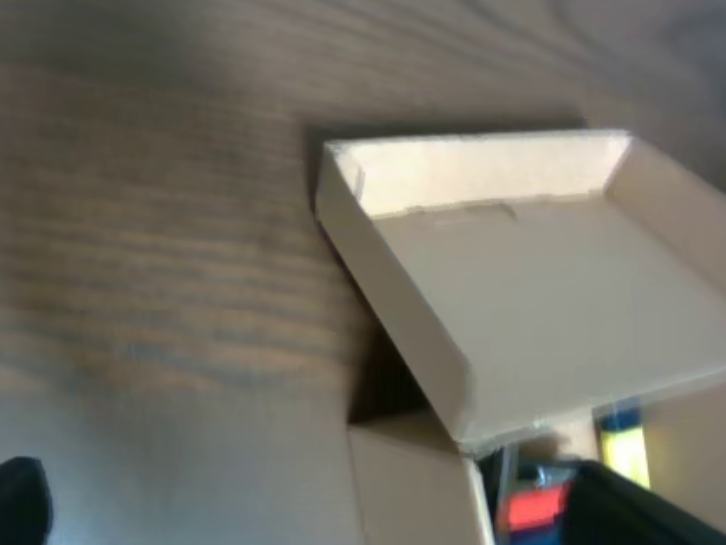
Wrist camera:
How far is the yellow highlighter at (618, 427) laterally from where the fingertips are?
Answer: 7.5 in right.
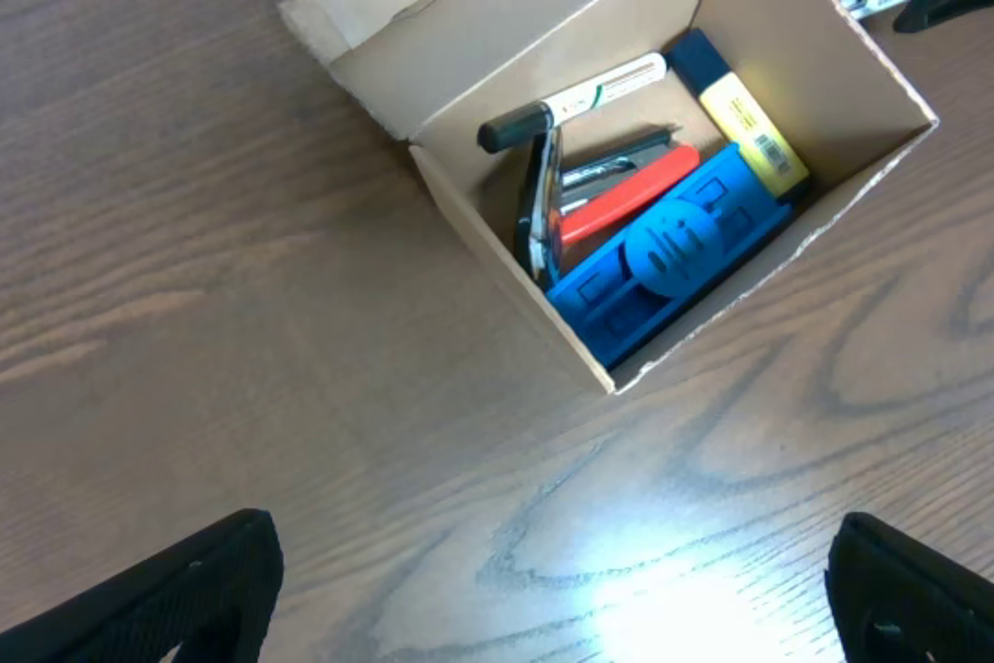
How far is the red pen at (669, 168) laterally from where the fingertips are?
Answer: 2.6 in right.
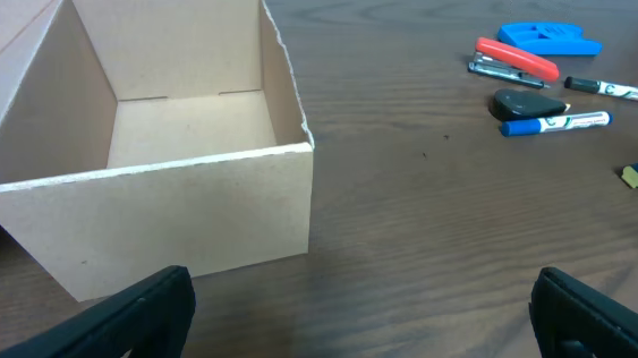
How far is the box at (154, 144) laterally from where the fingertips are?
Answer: 6.6 in left.
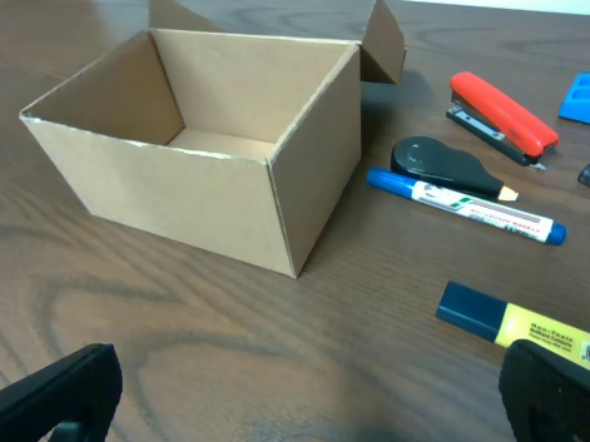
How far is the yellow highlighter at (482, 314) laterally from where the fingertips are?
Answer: 3.8 in right.
